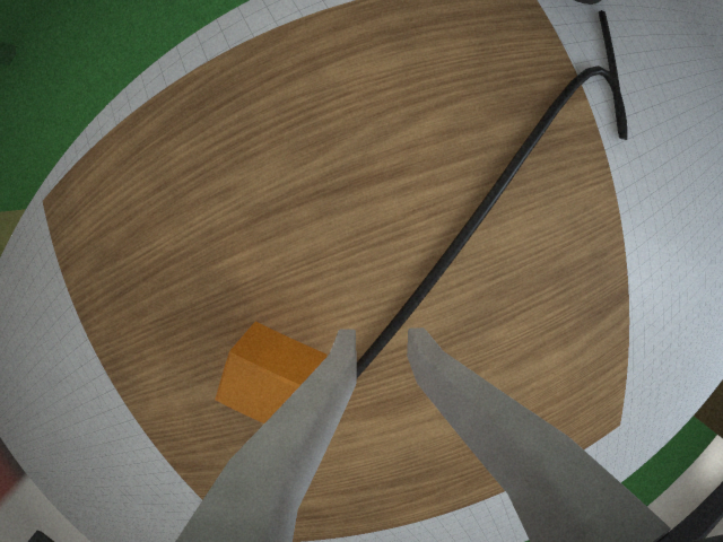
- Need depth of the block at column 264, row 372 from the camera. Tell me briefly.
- The depth is 11.8 centimetres.
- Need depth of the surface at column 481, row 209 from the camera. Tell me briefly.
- The depth is 13.9 centimetres.
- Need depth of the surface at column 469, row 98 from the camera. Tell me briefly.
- The depth is 13.2 centimetres.
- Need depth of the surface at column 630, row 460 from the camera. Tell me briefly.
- The depth is 19.7 centimetres.
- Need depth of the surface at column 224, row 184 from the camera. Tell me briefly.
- The depth is 14.0 centimetres.
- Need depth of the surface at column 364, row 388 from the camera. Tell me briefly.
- The depth is 16.3 centimetres.
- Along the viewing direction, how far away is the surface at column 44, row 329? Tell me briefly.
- About 15.8 centimetres.
